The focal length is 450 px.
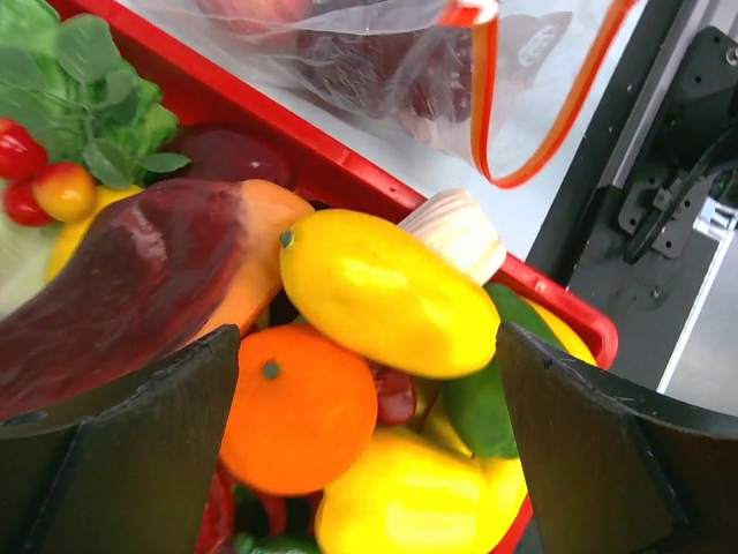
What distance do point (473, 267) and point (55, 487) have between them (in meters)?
0.20

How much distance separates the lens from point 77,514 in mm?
67

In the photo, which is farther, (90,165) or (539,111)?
(539,111)

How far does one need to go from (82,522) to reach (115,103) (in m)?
0.20

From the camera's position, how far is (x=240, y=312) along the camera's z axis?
0.650ft

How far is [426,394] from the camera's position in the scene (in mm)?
258

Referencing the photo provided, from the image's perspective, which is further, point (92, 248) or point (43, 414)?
point (92, 248)

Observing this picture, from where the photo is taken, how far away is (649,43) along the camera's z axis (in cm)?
39.9

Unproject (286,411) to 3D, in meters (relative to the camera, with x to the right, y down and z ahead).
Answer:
(-0.035, 0.055, 0.177)

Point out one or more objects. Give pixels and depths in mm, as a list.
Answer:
- yellow lemon [386,289]: 169 mm

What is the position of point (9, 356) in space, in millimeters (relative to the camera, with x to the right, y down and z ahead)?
(-153, 35, 184)

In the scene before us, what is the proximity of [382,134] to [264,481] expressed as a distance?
10.05 inches

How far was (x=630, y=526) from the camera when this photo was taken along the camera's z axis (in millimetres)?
73

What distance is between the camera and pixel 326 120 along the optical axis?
0.34 m

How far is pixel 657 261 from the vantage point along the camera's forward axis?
15.03 inches

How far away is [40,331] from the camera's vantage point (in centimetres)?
18.4

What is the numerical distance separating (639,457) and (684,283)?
1.285ft

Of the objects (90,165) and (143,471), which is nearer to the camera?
(143,471)
